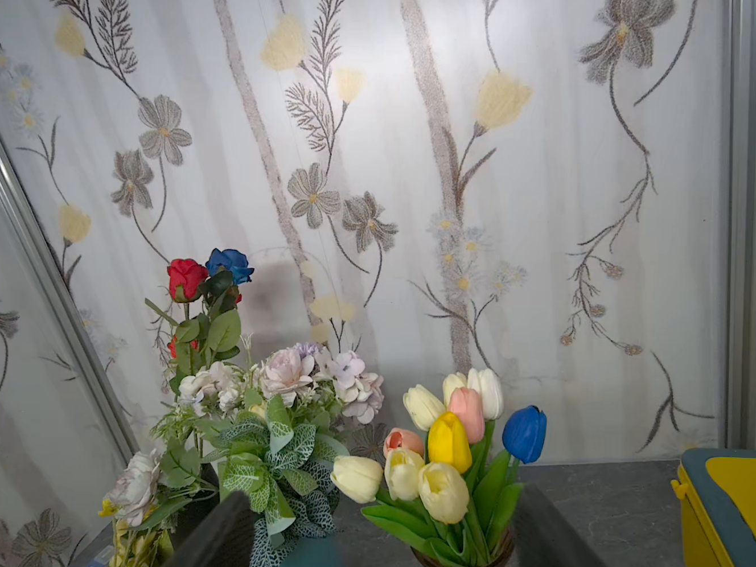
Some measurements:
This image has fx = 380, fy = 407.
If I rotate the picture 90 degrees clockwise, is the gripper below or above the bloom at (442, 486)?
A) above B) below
A)
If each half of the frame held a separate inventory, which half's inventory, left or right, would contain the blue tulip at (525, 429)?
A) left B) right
B)
